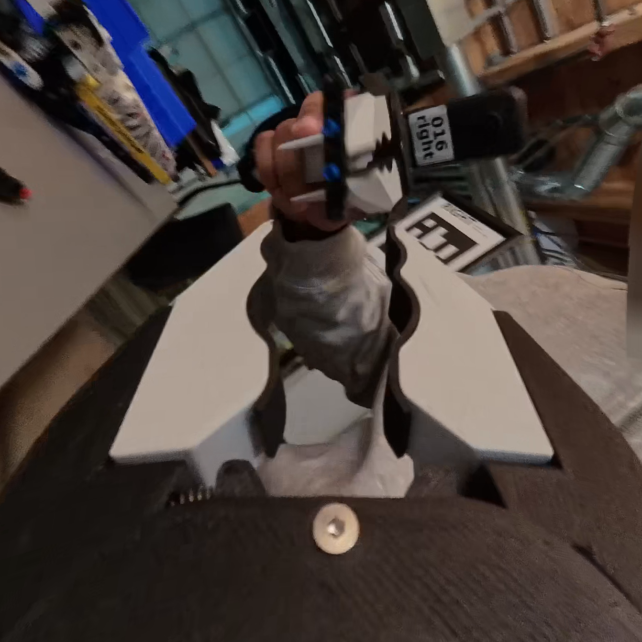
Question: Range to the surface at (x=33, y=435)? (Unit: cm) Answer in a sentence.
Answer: From where the picture was taken, the surface at (x=33, y=435) is about 26.6cm away.

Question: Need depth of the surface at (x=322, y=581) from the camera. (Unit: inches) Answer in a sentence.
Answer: The distance from the camera to the surface at (x=322, y=581) is 2.0in.

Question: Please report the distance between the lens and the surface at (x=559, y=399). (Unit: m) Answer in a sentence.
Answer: The distance from the camera to the surface at (x=559, y=399) is 0.072m.

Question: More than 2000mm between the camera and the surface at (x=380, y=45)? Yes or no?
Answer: yes

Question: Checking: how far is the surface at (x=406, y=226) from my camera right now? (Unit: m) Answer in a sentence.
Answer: From the lens, the surface at (x=406, y=226) is about 0.822m away.

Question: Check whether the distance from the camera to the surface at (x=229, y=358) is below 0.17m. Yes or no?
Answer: yes

